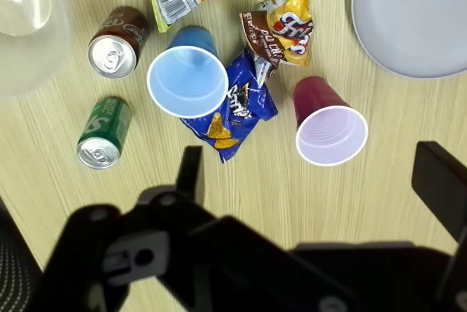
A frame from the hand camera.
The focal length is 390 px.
> hey, in this photo is the Sprite can at column 106, row 121 on the left or right side of the blue chip bag at column 245, row 114?
left
> Tell me whether the blue chip bag at column 245, row 114 is left or right of the purple cup at column 318, row 103 in the image.
left
> Where the Sprite can at column 106, row 121 currently is, that's where the Dr Pepper can at column 120, row 41 should go; what's the move in the camera's left/right, up/down and forward/back directions?
1.8 inches to the left, 3.5 inches down, 3.7 inches forward
> is the Sprite can at column 106, row 121 more than 1.5 inches across
yes
